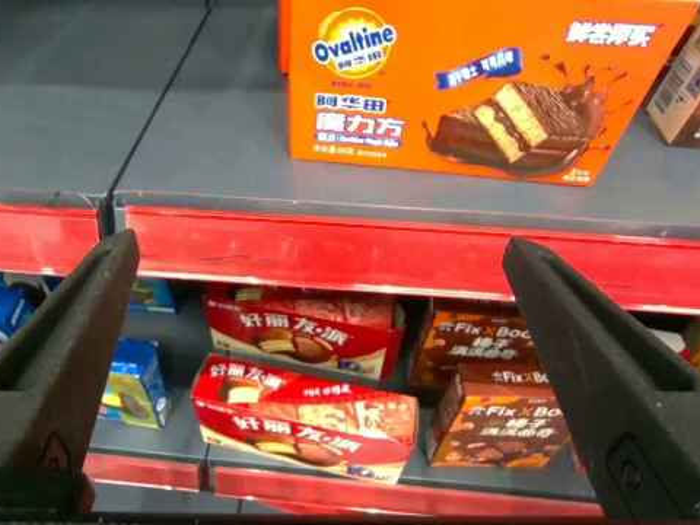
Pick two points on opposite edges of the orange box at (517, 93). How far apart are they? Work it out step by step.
True span ≈ 16.9 cm
Endpoints: (288, 93), (646, 93)
Apparent span = 646 - 288 = 358 px
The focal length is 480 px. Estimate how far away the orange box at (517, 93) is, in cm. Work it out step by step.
Distance = focal length × true span / apparent span = 480 × 16.9 / 358 = 22.7 cm
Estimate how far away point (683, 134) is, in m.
0.281
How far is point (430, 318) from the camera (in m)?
0.524
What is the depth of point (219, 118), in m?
0.318
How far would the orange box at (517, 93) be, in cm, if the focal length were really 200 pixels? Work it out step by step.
Distance = focal length × true span / apparent span = 200 × 16.9 / 358 = 9.4 cm
